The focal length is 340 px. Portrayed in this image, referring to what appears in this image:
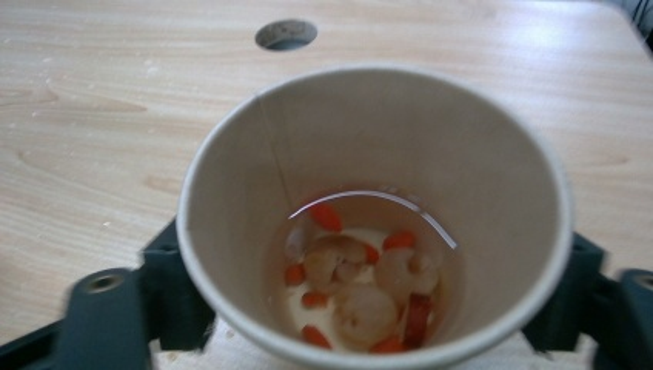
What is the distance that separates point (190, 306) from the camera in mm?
71

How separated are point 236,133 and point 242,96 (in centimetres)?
14.2

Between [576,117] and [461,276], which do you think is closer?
[461,276]

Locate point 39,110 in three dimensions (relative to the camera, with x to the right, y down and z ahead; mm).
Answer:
(-193, -50, 224)

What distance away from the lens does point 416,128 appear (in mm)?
100

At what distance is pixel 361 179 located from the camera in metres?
0.126

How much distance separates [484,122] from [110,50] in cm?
29.5

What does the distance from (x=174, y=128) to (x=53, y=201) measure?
7.2 cm

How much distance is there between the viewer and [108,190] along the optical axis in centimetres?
17.6

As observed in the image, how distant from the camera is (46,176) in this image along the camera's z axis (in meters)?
0.185

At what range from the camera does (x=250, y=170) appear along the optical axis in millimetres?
95

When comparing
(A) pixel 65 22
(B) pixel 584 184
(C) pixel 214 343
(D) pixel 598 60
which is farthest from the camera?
(A) pixel 65 22

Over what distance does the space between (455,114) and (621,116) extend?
0.533ft

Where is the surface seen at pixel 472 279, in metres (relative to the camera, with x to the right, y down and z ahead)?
(0.041, 0.026, 0.092)

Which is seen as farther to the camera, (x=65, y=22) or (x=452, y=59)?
(x=65, y=22)

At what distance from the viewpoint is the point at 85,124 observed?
21.1 centimetres

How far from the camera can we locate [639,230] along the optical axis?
144 millimetres

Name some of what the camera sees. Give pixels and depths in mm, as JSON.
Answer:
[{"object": "paper cup", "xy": [373, 216], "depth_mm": 131}]
